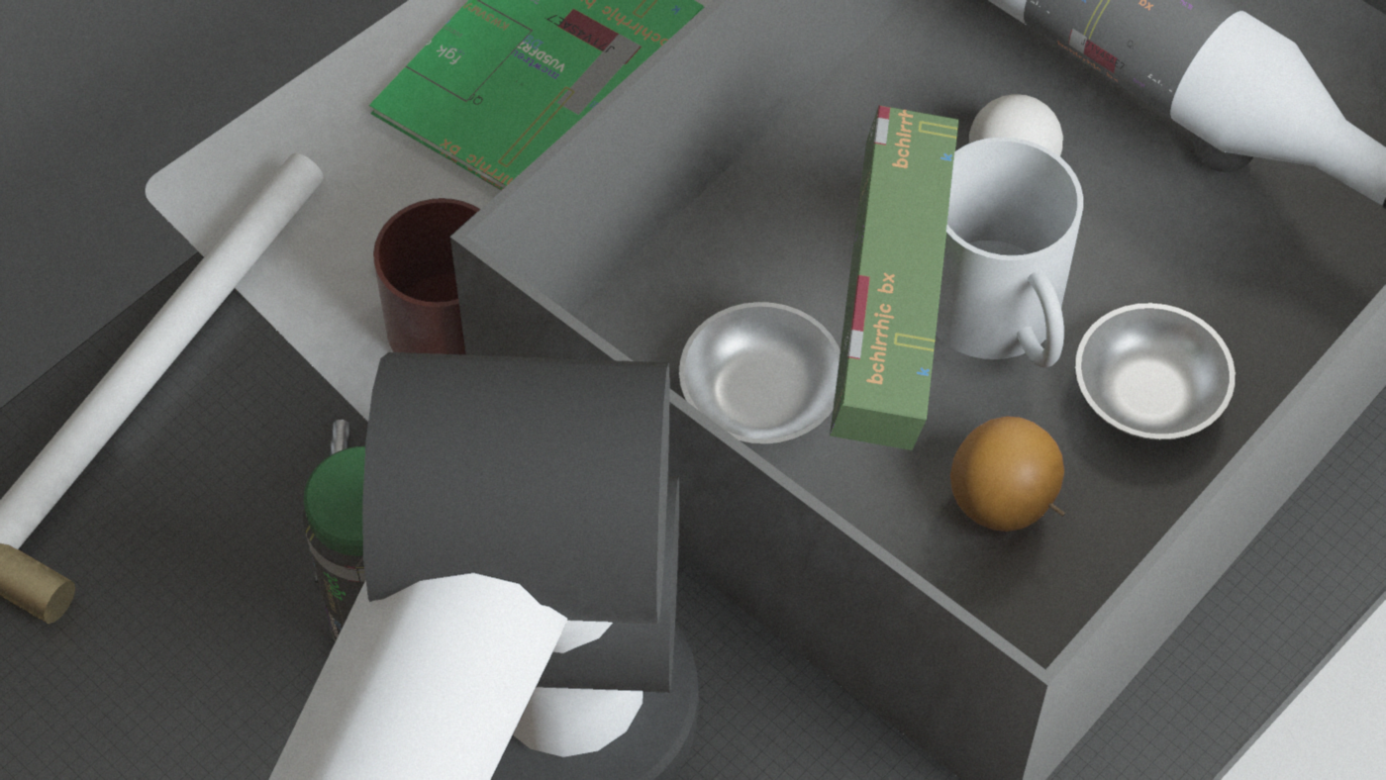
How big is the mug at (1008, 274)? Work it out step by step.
Actual span ≈ 13.1 cm
Edges: (999, 358), (1023, 139)
Apparent span = √((1023 - 999)² + (358 - 139)²) = 220 px
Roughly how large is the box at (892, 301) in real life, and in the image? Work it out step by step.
Actual span ≈ 19.3 cm
Edges: (875, 443), (916, 112)
Apparent span = √((916 - 875)² + (443 - 112)²) = 334 px
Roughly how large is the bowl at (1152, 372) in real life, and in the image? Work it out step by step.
Actual span ≈ 9.1 cm
Edges: (1076, 372), (1234, 372)
Apparent span = 1234 - 1076 = 158 px
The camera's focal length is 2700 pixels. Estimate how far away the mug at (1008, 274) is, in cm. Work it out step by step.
Distance from the camera = focal length × actual span / apparent span = 2700 × 13.1 / 220 = 160.8 cm
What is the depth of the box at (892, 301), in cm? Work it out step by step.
Distance from the camera = focal length × actual span / apparent span = 2700 × 19.3 / 334 = 156.0 cm
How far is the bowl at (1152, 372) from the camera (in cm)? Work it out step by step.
Distance from the camera = focal length × actual span / apparent span = 2700 × 9.1 / 158 = 155.5 cm
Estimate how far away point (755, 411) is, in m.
1.58
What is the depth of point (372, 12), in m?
2.14
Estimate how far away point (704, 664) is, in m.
1.50
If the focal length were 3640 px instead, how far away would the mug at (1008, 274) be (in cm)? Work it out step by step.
Distance from the camera = focal length × actual span / apparent span = 3640 × 13.1 / 220 = 216.7 cm
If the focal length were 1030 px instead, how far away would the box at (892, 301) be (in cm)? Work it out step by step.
Distance from the camera = focal length × actual span / apparent span = 1030 × 19.3 / 334 = 59.5 cm
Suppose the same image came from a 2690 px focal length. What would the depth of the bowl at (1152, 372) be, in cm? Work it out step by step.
Distance from the camera = focal length × actual span / apparent span = 2690 × 9.1 / 158 = 154.9 cm
